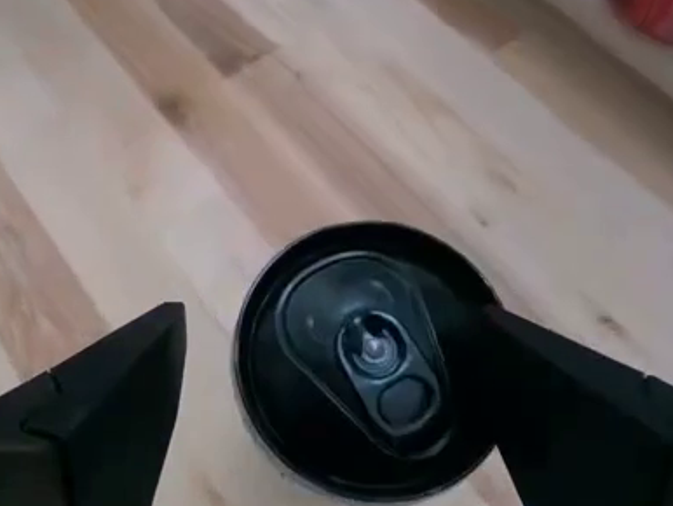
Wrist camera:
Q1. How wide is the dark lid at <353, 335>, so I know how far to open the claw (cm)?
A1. About 4.4 cm

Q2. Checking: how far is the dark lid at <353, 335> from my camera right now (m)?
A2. About 0.107 m

